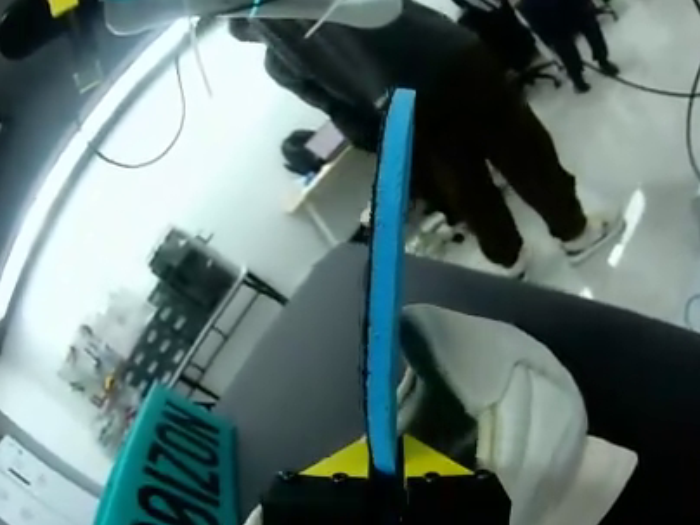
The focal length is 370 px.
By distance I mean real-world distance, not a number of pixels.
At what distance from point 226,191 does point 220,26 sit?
153.4 cm

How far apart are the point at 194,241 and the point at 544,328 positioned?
2636 mm

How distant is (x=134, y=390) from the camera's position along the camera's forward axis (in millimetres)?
2733

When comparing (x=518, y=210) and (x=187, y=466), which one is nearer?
(x=187, y=466)

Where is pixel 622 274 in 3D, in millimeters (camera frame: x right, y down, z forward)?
(871, 17, 940)

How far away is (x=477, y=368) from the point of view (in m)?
0.106

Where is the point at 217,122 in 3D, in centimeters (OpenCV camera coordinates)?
(-110.4, -116.6, 273.0)

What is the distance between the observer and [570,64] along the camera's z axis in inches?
70.73

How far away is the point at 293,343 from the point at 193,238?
224.4 cm

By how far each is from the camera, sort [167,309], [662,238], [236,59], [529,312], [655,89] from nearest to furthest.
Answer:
[529,312], [662,238], [655,89], [167,309], [236,59]

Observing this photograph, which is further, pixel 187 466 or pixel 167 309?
pixel 167 309

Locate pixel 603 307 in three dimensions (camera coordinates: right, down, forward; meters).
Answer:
(0.154, 0.024, 0.183)

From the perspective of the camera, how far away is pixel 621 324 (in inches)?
6.49

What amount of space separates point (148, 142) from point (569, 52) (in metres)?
3.140

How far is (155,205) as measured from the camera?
2664 mm

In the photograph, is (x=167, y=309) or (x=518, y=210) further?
(x=167, y=309)

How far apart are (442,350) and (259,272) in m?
2.902

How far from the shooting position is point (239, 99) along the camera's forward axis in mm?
2756

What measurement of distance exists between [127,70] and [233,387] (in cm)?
264.0

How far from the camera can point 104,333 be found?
92.71 inches

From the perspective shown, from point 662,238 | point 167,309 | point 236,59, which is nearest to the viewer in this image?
point 662,238

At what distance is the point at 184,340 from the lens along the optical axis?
2482 mm

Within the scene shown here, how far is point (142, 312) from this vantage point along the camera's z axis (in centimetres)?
243.8
